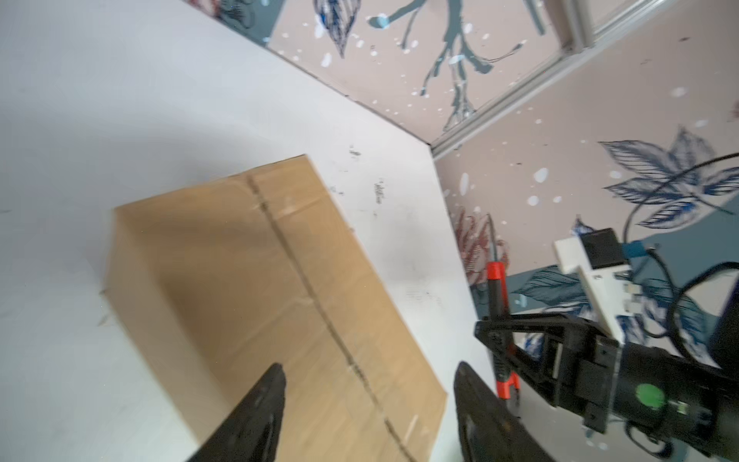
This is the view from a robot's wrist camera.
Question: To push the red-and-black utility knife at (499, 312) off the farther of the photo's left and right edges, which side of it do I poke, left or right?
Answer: Right

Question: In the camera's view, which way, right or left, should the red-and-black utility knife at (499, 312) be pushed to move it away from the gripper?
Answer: Right

